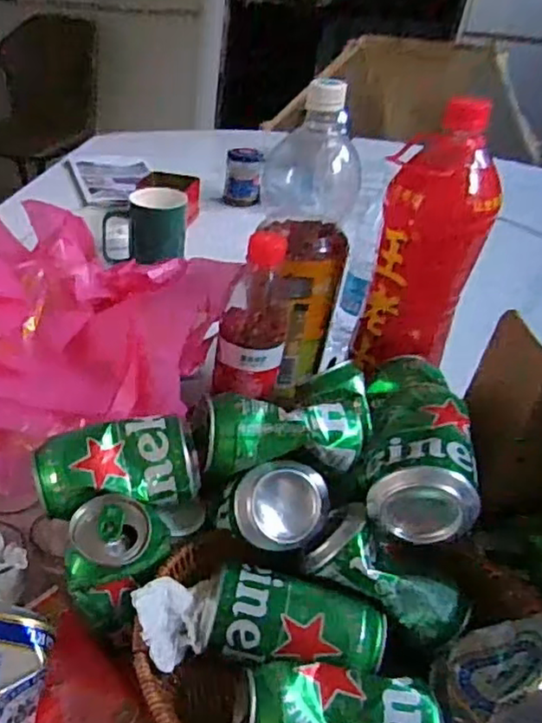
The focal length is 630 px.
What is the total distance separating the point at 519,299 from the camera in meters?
1.035

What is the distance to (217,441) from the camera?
40.6 cm

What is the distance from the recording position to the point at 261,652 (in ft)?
1.236

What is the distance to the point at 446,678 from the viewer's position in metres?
0.397

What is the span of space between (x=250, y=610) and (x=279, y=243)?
0.309 meters

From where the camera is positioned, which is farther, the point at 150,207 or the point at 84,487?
the point at 150,207

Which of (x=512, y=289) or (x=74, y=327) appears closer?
(x=74, y=327)

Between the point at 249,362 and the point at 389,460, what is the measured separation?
209mm

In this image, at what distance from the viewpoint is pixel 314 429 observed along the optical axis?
415 mm

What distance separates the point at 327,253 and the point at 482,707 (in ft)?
1.286

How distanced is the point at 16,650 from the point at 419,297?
44.4 cm

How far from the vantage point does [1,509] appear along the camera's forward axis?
0.424 meters

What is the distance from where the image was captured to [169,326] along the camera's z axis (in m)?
0.494

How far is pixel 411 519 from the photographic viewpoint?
39.6 cm

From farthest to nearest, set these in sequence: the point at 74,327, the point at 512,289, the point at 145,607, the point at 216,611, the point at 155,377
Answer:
the point at 512,289 → the point at 74,327 → the point at 155,377 → the point at 216,611 → the point at 145,607

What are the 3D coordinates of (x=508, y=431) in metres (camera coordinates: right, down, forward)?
(0.168, 0.055, 0.496)

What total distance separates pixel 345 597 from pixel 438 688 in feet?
0.266

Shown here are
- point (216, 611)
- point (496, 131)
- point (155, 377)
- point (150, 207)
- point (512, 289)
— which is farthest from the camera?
point (496, 131)

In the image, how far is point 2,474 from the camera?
0.437 meters

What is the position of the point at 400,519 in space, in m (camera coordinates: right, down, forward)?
(0.078, 0.100, 0.399)

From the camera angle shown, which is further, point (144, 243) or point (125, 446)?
point (144, 243)

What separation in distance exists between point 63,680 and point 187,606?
9.6cm

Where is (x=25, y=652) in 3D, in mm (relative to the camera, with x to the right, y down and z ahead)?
(-146, 174, 335)
